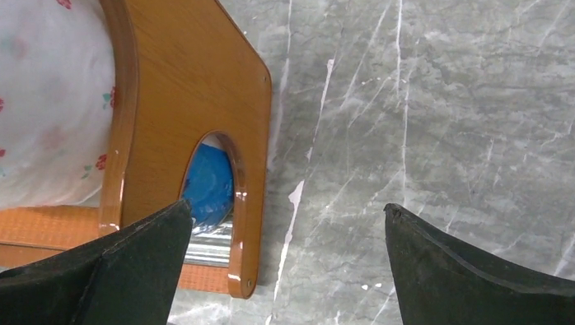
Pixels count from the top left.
Q: Pixel (x=303, y=11) further away than pixel (x=153, y=53)? (Y/N)
A: Y
Q: Pixel (x=148, y=136) further away than pixel (x=417, y=58)? (Y/N)
A: N
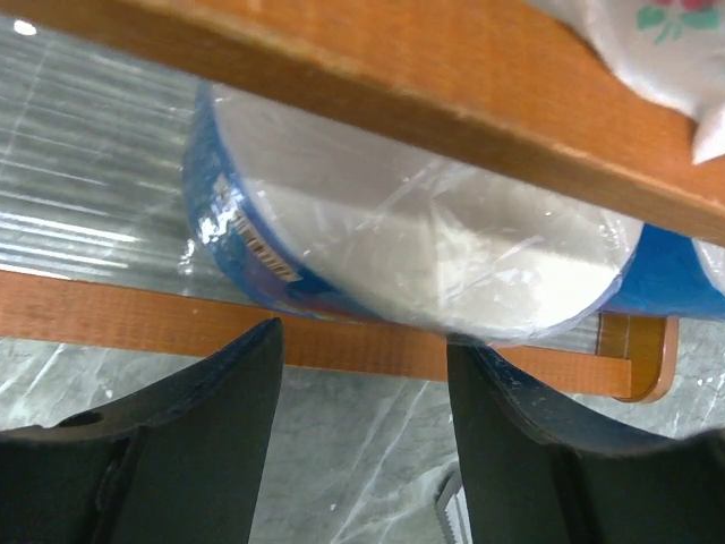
Q: Pixel (x=252, y=449) further away than pixel (x=26, y=116)? (Y/N)
A: N
Q: Pixel (x=129, y=387) further away than pixel (x=607, y=383)? (Y/N)
A: N
